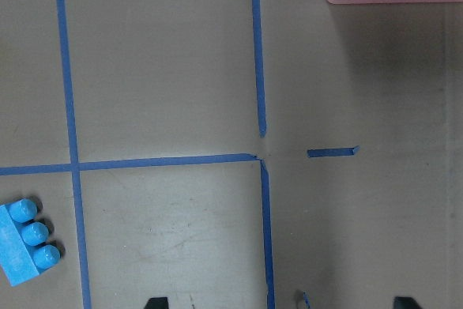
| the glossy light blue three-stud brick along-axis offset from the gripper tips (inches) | 10.8 |
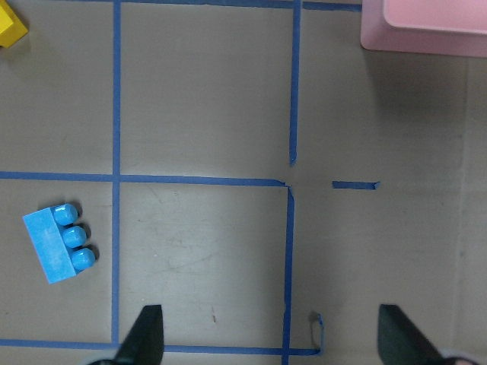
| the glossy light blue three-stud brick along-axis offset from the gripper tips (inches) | 11.5 |
